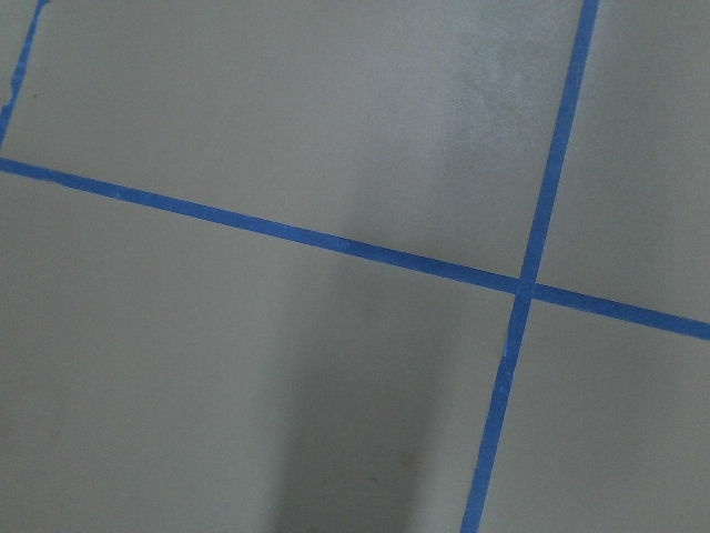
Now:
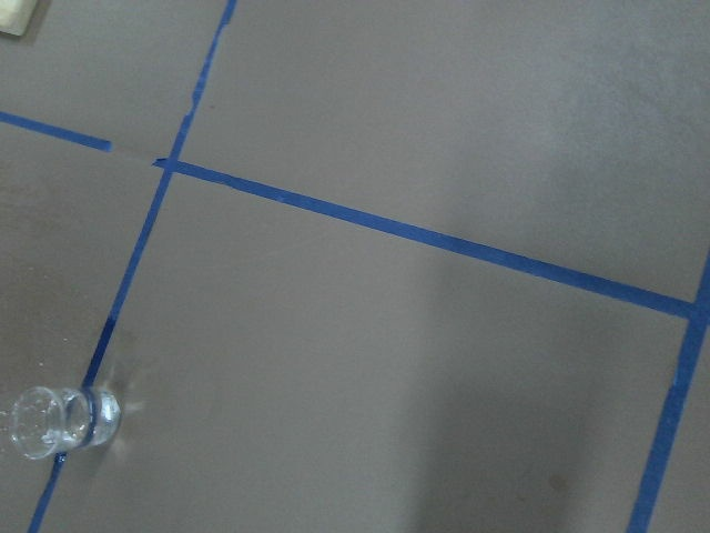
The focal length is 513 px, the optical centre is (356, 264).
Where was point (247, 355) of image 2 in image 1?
[91, 366]
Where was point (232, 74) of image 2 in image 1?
[56, 59]
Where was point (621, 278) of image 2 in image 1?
[456, 259]
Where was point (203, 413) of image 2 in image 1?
[45, 432]
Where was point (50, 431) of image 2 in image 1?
out of view
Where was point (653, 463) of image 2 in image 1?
[490, 431]
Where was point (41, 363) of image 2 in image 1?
out of view
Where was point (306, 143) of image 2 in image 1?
[143, 134]
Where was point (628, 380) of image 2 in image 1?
[465, 355]
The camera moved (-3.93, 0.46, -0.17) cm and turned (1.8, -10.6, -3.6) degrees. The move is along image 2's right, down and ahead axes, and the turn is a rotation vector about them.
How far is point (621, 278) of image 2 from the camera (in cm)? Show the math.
Same point in image 1: (456, 259)
Lens distortion: small
Without the rotation = (456, 259) rotated by (-1.8, 10.6, 3.6) degrees = (559, 285)
Shift in x = 559 − 621 = -62 px
Pixels from centre = 559 − 356 = 203 px
Depth = (focal length × move right − pixels from centre × move ahead) / shift = (513 × (-3.93) − 203 × (-0.17)) / (-62) = (-2016.09 − (-34.51)) / (-62) = -1981.58 / (-62) = 32.0 cm
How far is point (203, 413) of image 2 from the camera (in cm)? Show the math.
Same point in image 1: (45, 432)
Lens distortion: small
Without the rotation = (45, 432) rotated by (-1.8, 10.6, 3.6) degrees = (151, 419)
Shift in x = 151 − 203 = -52 px
Pixels from centre = 151 − 356 = -205 px
Depth = (focal length × move right − pixels from centre × move ahead) / shift = (513 × (-3.93) − (-205) × (-0.17)) / (-52) = (-2016.09 − 34.85) / (-52) = -2050.94 / (-52) = 39.4 cm
